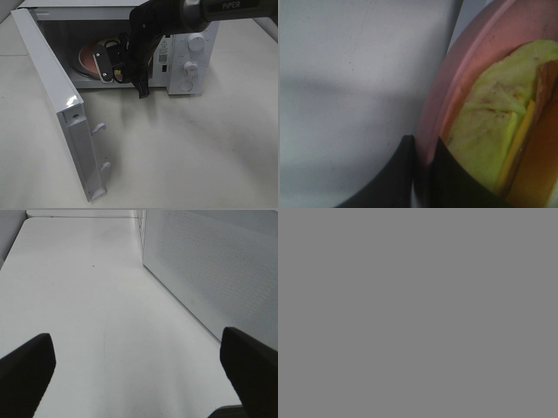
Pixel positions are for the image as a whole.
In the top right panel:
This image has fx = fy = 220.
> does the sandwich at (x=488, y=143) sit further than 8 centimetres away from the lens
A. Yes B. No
A
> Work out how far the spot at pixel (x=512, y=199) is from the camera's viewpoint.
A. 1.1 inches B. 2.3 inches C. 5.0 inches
C
